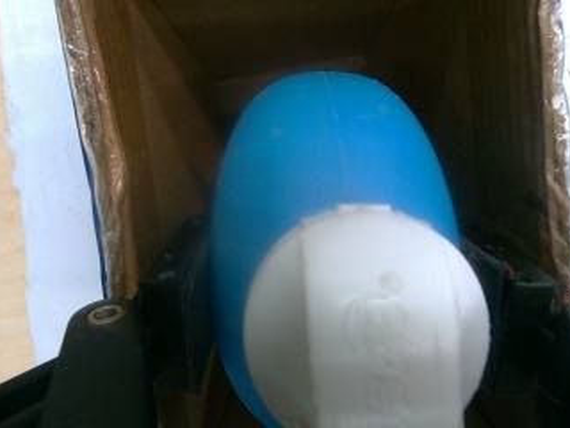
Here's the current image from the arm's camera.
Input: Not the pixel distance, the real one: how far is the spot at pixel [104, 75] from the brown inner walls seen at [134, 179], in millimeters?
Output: About 23 millimeters, straight-line.
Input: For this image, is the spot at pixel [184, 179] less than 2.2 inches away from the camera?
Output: no
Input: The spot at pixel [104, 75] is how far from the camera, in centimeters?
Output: Around 8.2 centimeters.
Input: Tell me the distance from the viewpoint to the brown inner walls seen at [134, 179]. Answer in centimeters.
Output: The camera is 9.0 centimeters from the brown inner walls seen at [134, 179].
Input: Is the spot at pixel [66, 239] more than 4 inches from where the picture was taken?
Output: yes
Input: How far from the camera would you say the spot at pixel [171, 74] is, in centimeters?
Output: The depth is 13.6 centimeters.
